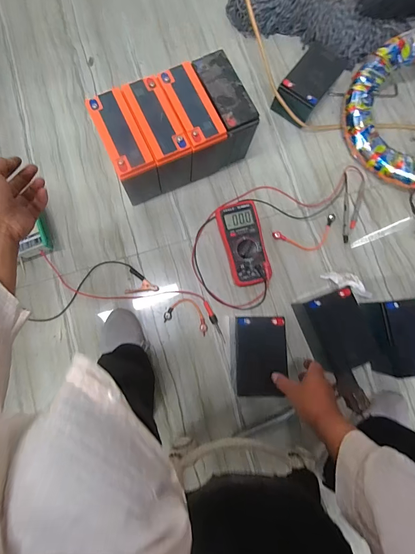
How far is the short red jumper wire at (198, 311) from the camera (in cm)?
74.7
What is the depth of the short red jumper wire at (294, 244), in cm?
78.2
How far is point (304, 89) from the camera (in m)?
0.770
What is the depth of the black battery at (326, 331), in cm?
69.4
